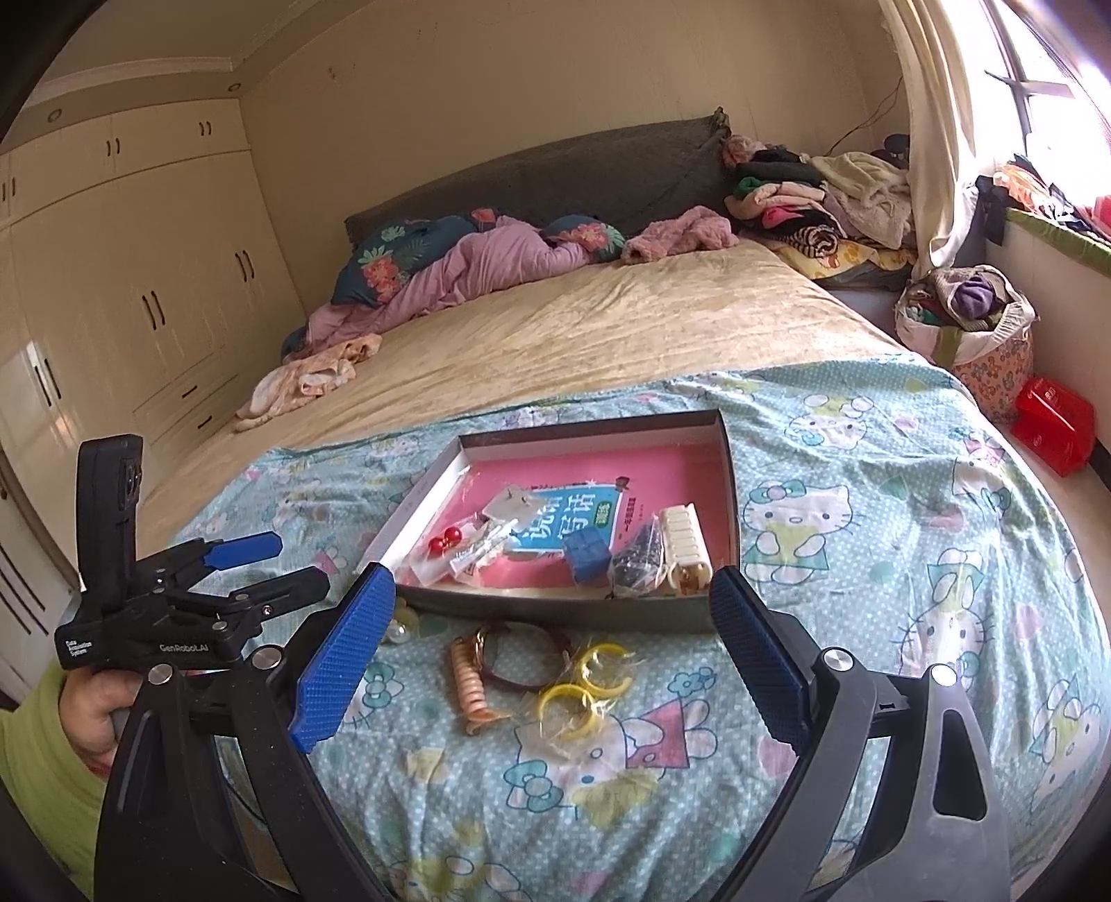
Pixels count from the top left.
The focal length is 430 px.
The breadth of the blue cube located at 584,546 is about 3.2 centimetres.
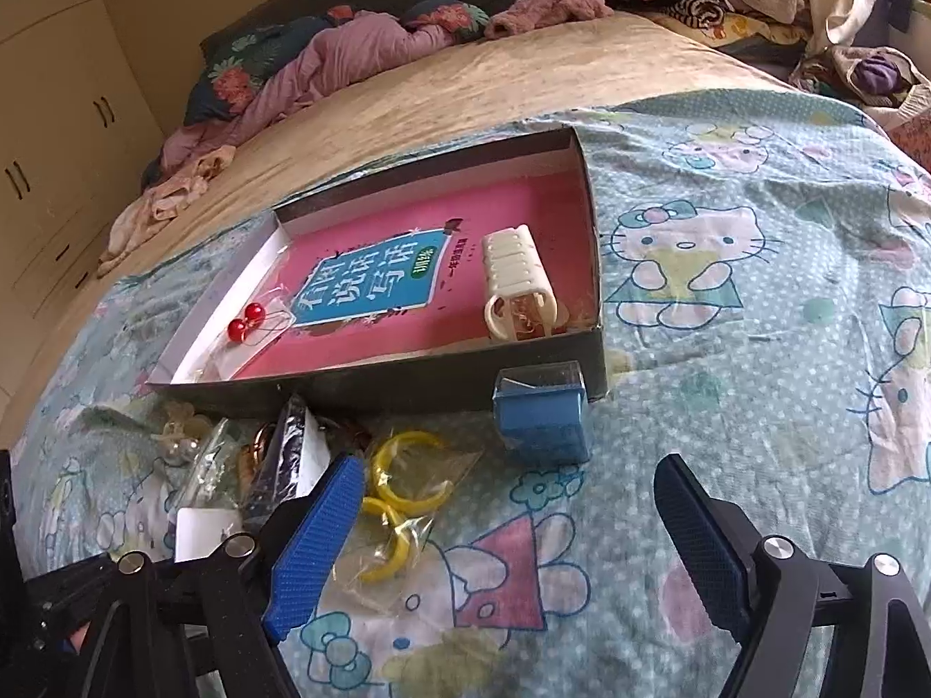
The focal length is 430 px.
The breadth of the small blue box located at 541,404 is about 3.2 centimetres.
